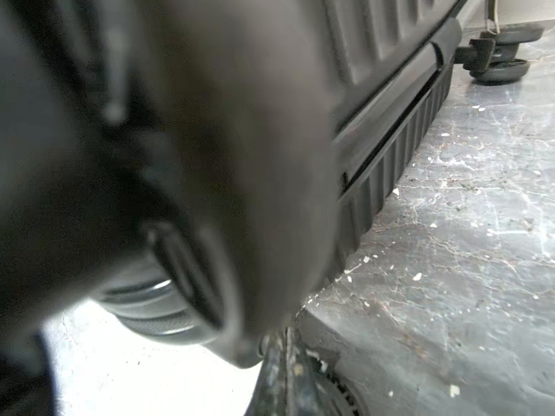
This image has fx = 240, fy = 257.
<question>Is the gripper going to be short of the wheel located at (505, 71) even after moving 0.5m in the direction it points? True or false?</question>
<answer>false</answer>
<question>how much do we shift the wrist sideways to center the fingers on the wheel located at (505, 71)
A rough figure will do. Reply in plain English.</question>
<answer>I'd say 0.23m to the right.</answer>
